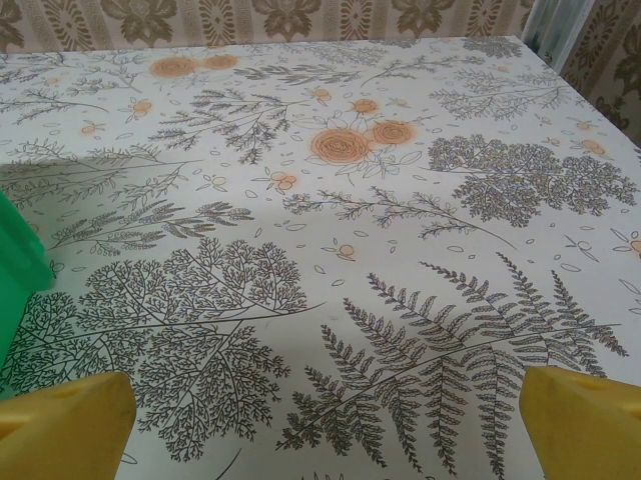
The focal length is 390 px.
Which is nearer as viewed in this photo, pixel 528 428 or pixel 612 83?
pixel 528 428

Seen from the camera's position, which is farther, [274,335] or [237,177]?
[237,177]

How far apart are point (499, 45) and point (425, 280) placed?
0.314 m

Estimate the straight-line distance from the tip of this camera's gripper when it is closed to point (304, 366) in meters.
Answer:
0.077

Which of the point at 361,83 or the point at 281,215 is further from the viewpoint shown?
the point at 361,83

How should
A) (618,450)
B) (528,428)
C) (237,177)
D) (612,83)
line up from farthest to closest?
(612,83) > (237,177) > (528,428) > (618,450)

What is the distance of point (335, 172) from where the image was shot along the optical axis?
0.828 feet

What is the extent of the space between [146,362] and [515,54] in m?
0.408

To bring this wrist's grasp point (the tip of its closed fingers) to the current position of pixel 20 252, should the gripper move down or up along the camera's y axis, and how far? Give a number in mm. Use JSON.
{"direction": "up", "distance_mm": 30}

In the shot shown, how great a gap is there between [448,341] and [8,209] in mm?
196

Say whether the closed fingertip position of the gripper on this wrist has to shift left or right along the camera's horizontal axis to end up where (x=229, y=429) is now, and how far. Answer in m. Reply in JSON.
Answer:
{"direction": "left", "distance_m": 0.037}

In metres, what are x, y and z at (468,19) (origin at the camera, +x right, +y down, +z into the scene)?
(0.159, -0.242, 0.425)

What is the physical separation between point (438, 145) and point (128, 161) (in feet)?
0.689

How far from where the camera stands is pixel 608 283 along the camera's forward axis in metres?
0.200

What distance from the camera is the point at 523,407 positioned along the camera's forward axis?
95mm

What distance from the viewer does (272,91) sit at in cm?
31.8

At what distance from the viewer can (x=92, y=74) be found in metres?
0.330

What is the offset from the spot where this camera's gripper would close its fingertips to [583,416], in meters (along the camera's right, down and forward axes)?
(0.048, -0.002, -0.020)

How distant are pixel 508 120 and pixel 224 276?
0.796 feet

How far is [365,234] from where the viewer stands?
0.218 meters

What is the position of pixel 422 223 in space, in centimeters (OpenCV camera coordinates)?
(5.7, -0.9, 22.4)

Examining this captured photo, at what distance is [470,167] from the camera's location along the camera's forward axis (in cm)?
26.0

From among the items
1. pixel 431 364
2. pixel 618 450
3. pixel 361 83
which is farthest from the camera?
pixel 361 83

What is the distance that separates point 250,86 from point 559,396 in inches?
12.17

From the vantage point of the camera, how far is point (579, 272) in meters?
0.204

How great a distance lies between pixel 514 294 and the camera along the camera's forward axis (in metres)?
0.194

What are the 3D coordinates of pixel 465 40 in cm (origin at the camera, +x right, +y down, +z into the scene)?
(14.4, -20.3, 39.4)
